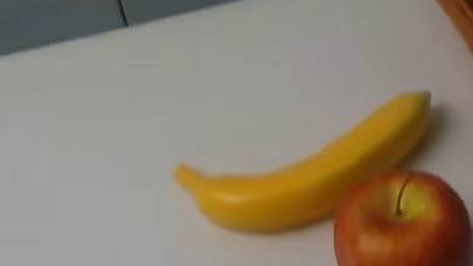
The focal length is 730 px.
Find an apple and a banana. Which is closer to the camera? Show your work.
Apple: at (404, 241), depth: about 40.1 cm
Banana: at (307, 181), depth: about 49.0 cm
Depths: 40.1 < 49.0
Closer to the camera: apple
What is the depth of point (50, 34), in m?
0.759
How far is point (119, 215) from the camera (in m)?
0.537
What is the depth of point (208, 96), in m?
0.607
